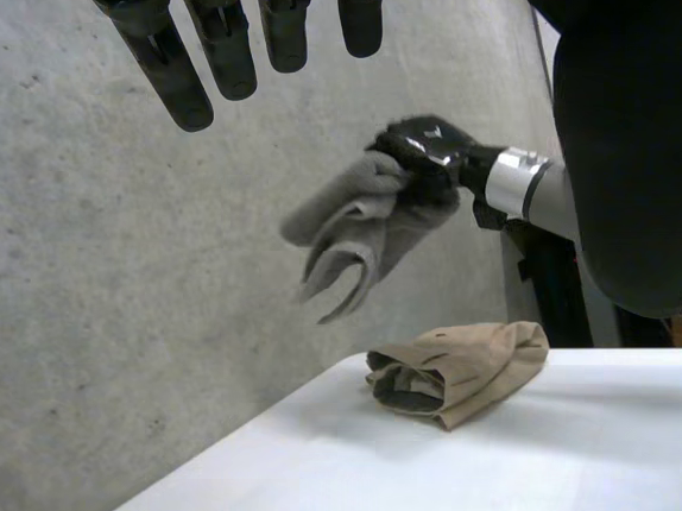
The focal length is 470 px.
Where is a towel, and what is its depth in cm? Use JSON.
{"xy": [442, 377], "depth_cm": 62.5}
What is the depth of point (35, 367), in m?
0.564
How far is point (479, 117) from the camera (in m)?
1.770
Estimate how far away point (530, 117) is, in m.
2.287
